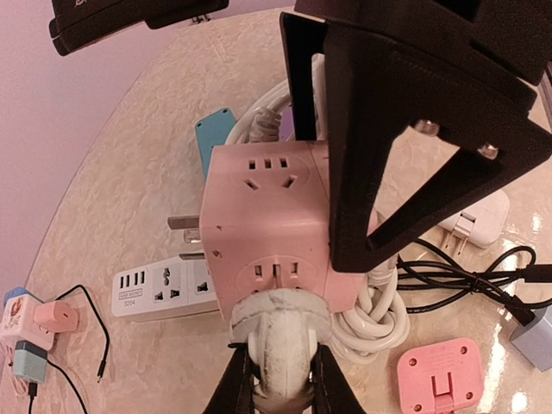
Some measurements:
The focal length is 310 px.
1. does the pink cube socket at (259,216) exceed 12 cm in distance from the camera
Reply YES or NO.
NO
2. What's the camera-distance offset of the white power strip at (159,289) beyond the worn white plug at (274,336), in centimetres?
18.3
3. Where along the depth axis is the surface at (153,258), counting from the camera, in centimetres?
32.3
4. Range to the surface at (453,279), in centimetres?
21.0
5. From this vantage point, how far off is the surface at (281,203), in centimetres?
9.7
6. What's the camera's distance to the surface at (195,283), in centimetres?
25.1
